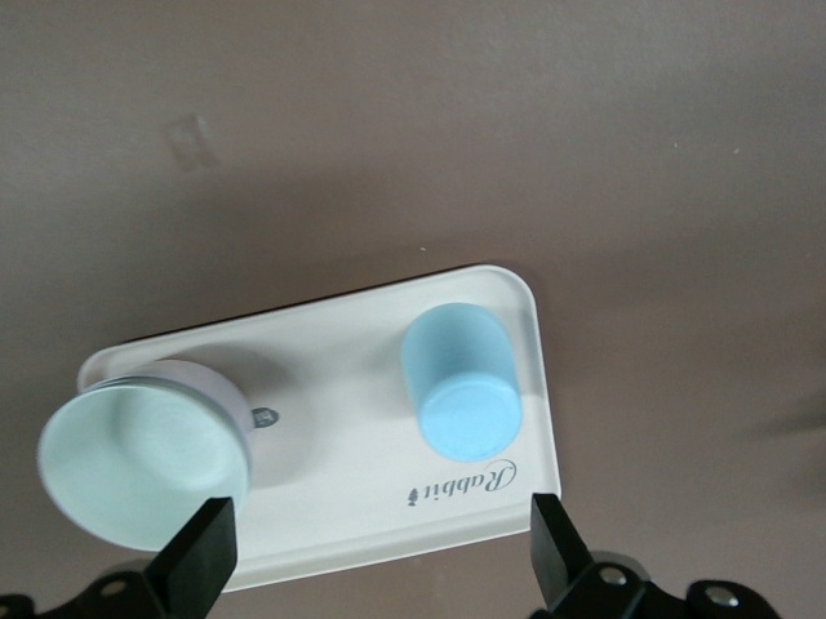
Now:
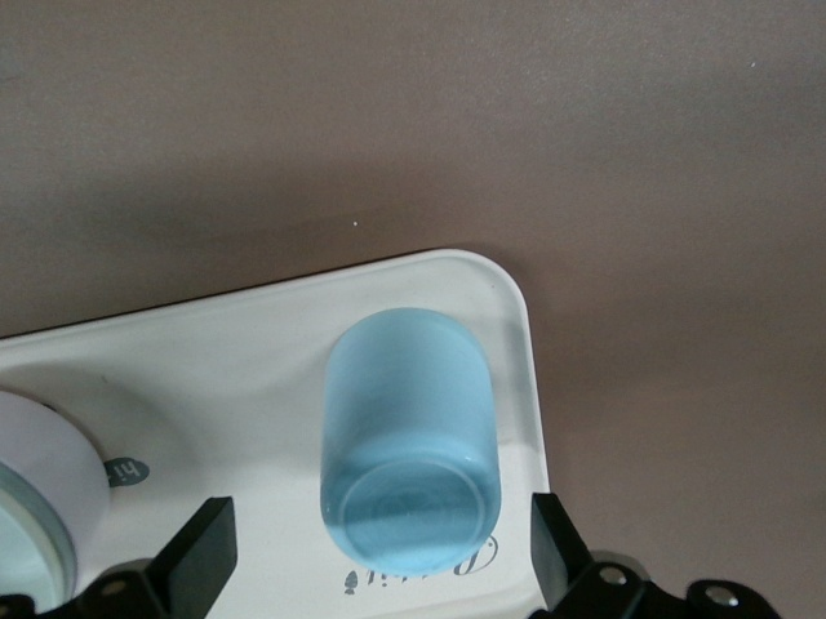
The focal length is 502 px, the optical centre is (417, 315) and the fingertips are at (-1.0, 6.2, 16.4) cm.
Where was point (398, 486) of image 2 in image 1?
[464, 402]
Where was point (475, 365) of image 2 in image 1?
[503, 338]
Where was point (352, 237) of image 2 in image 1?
[419, 259]
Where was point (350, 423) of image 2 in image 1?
[428, 372]
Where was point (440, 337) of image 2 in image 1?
[479, 320]
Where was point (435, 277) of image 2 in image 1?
[474, 283]
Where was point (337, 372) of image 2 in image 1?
[414, 344]
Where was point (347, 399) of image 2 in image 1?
[424, 359]
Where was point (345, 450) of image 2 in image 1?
[427, 387]
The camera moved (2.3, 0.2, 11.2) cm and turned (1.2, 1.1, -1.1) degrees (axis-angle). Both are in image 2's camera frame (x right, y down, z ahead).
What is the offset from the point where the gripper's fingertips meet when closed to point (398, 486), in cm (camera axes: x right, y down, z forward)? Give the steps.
Same point in image 1: (464, 402)
Lens distortion: small
With the camera's turn undone = (464, 402) rotated by (-1.2, -1.1, 1.1) degrees = (453, 414)
Shift in y = 414 - 486 = -72 px
Pixels from centre = 414 - 315 = 99 px
Depth = (focal length · move down - pixels from centre · move ahead) / shift = (502 · 0.2 - 99 · 11.2) / (-72) = (100.4 - 1108.8) / (-72) = -1008.4 / (-72) = 14.0 cm
Right of the camera = (x - centre x) · depth / focal length = (398 - 417) · 14.0 / 502 = -0.5 cm
Down from the camera = (y - centre y) · depth / focal length = (486 - 315) · 14.0 / 502 = 4.8 cm
From the fingertips = (right, down, depth) - fingertips = (-0.5, 4.8, 14.0) - (-1.0, 6.2, 16.4) = (0.5, -1.4, -2.4) cm
Between the fingers? maybe
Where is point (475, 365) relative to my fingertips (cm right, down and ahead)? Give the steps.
Same point in image 1: (503, 338)
Lens distortion: small, but the parallax is too slight for a reliable depth
Estimated depth ≈ 20.1 cm
Right of the camera = (x - centre x) · depth / focal length = (475 - 417) · 20.1 / 502 = 2.3 cm
Down from the camera = (y - centre y) · depth / focal length = (365 - 315) · 20.1 / 502 = 2.0 cm
From the fingertips = (right, down, depth) - fingertips = (2.3, 2.0, 20.1) - (-1.0, 6.2, 16.4) = (3.3, -4.2, 3.7) cm
Between the fingers? no
